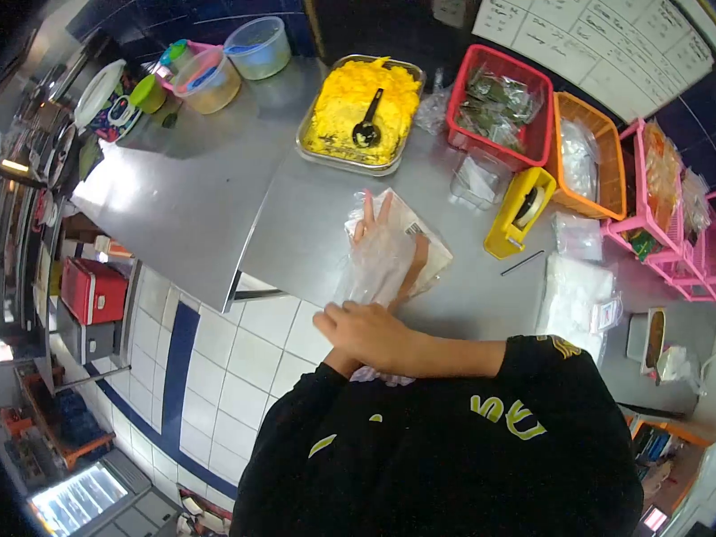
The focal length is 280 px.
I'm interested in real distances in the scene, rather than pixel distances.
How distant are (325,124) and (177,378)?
5.987ft

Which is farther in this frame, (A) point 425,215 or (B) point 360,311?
(A) point 425,215

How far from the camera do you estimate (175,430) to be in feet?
4.88

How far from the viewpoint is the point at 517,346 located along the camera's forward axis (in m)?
0.29

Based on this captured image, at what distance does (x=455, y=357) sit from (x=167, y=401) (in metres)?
2.13

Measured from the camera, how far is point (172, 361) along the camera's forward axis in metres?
1.47

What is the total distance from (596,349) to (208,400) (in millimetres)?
1965

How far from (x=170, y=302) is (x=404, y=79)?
171.6 centimetres

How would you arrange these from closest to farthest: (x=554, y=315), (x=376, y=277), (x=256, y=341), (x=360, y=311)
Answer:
(x=360, y=311) < (x=376, y=277) < (x=554, y=315) < (x=256, y=341)

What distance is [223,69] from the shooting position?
0.52 meters

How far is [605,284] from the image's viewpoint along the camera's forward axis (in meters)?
0.46

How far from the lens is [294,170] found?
594 mm

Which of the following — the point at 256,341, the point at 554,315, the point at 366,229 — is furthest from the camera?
the point at 256,341

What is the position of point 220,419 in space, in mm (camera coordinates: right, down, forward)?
(-930, 989, 1462)

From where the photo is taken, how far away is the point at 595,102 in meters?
0.39

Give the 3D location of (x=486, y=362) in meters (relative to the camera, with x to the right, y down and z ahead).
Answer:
(0.143, 0.106, 0.273)

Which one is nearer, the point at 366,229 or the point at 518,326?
the point at 366,229

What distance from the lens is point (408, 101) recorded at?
46.8 cm

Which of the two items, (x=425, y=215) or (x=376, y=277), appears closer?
(x=376, y=277)

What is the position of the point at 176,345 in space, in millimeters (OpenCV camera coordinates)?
(-1178, 489, 1445)

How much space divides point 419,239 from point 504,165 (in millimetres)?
273

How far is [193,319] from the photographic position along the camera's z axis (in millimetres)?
1422

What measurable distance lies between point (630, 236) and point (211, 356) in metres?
1.96
